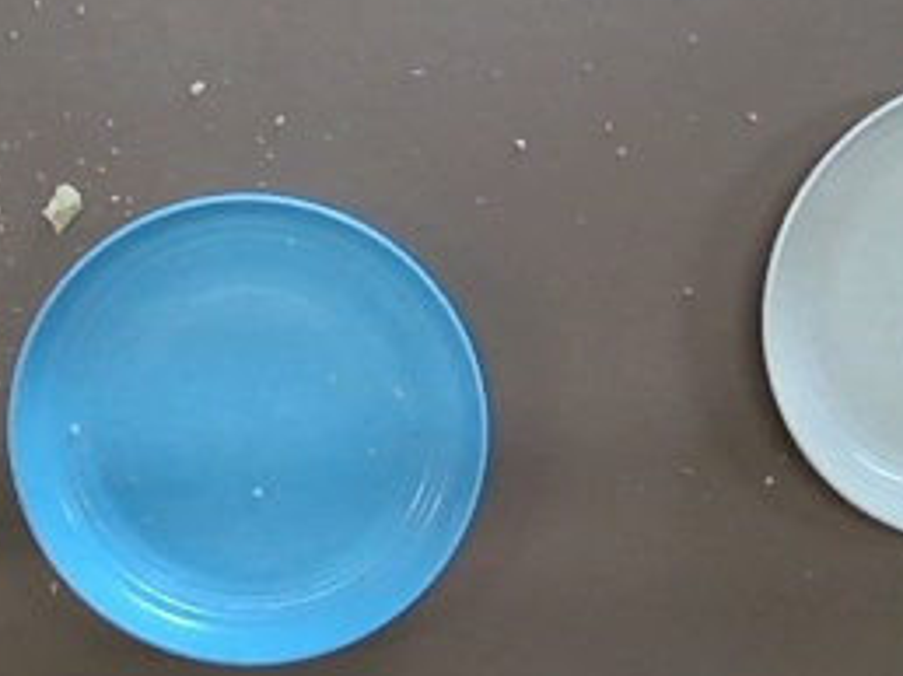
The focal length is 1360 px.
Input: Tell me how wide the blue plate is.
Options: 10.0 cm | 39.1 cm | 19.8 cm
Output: 19.8 cm
